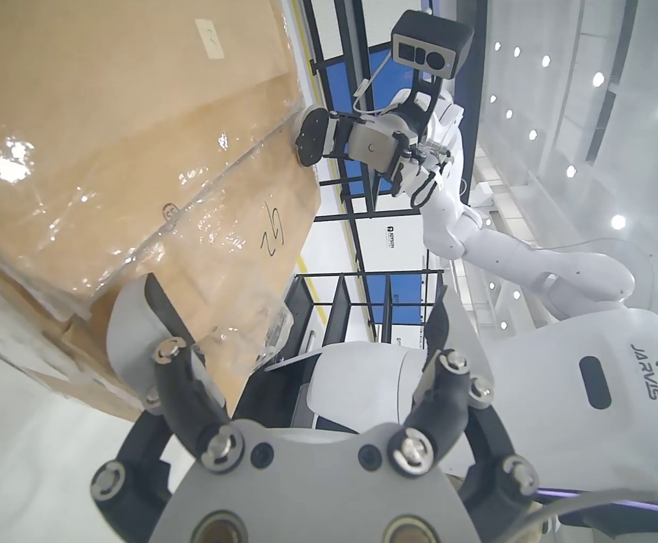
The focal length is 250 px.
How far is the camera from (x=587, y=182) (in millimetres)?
3361

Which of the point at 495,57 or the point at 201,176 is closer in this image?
the point at 201,176

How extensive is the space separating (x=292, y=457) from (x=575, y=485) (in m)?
0.43

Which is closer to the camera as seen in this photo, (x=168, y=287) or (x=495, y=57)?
(x=168, y=287)

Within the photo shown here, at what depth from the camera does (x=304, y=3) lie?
217.8 cm

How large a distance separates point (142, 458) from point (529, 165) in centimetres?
563.9

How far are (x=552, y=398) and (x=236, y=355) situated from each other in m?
0.41

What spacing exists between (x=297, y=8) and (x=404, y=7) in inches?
36.99

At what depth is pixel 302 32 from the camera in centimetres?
226.9

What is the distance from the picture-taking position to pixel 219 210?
0.15 meters

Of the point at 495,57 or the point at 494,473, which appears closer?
the point at 494,473

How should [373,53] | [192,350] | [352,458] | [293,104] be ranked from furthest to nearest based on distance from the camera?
[373,53] → [293,104] → [192,350] → [352,458]

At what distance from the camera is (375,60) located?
238.6 centimetres

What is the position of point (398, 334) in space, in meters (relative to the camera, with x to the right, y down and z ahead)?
(1.080, 0.979, 3.971)

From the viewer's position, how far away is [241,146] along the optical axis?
16.3 cm

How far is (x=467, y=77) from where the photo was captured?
712 mm

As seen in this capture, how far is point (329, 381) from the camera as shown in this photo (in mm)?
528

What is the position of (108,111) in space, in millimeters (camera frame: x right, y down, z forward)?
(-77, -56, 81)

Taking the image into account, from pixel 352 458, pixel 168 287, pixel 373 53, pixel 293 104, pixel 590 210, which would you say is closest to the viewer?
pixel 352 458

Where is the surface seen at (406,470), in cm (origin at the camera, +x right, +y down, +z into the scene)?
(1.6, 4.1, 5.1)

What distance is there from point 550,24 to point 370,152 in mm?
5687

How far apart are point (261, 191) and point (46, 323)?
0.15m

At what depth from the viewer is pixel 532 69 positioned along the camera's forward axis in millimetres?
3861
